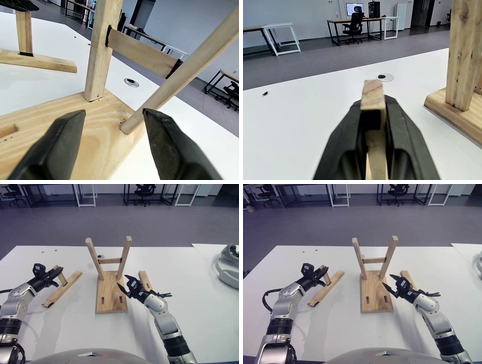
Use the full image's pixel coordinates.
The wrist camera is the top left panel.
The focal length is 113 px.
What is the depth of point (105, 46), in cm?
17.0
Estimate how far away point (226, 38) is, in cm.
9.1
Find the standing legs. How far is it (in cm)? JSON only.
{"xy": [100, 49], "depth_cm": 16.5}
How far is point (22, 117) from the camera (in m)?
0.153
